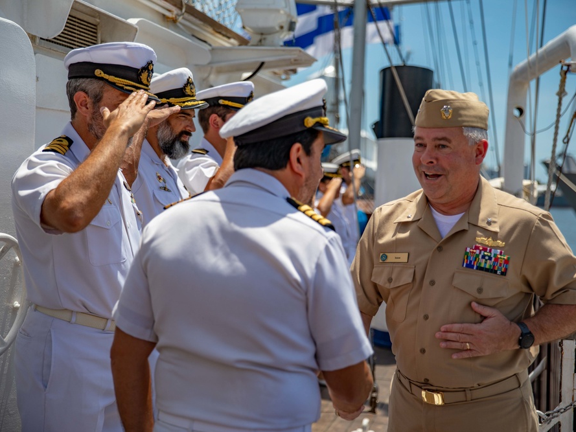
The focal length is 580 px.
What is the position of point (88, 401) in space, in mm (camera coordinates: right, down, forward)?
(-677, 631, 1970)

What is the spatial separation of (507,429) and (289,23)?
5005mm

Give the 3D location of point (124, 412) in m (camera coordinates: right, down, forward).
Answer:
(-0.44, 0.53, 1.55)

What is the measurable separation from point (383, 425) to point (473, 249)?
2.36 m

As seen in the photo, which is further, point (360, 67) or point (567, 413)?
point (360, 67)

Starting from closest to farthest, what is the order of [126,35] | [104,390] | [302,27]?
[104,390] → [126,35] → [302,27]

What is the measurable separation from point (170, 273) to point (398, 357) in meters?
1.21

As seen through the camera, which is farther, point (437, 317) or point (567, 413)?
point (567, 413)

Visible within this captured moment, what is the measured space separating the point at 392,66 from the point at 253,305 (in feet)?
14.5

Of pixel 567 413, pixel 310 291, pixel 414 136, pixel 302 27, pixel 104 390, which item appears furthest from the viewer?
pixel 302 27

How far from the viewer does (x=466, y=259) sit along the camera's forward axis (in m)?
2.13

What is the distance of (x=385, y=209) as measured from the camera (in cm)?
244

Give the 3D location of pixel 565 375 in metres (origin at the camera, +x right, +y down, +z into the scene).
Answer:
(1.34, 0.77, 2.79)

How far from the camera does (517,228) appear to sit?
6.89 ft

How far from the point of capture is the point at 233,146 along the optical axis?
2732 mm

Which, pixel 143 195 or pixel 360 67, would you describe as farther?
pixel 360 67

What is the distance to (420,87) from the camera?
6.02 m

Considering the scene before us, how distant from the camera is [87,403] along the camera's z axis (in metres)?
1.97

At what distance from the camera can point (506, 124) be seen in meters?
5.80

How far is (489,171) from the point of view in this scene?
29355mm

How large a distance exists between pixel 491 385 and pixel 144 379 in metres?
1.23

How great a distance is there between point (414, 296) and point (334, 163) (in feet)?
20.4

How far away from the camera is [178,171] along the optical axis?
3.42 m
